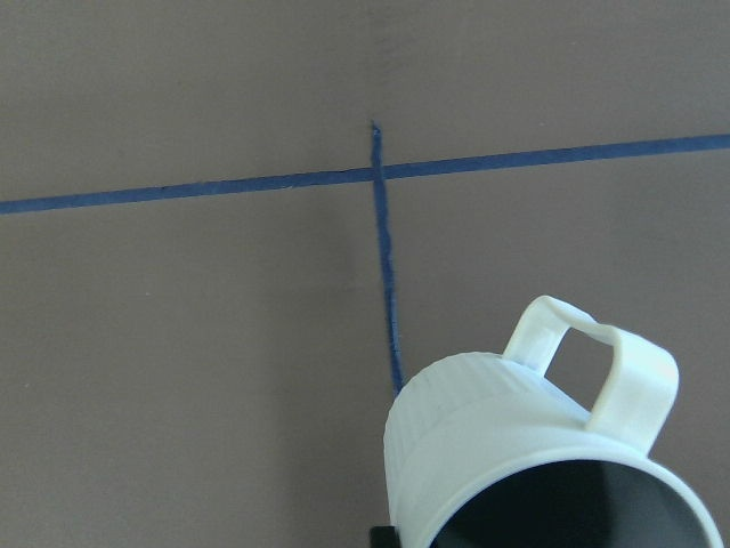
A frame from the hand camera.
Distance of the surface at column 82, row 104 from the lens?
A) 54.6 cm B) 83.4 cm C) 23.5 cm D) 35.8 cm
D
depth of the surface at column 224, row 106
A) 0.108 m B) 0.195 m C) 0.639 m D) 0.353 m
D
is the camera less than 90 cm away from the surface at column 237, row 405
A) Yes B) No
A
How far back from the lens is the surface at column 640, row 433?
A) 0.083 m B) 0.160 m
B
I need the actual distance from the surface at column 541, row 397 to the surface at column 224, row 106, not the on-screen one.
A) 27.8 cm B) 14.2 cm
A
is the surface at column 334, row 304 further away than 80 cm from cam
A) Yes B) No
B
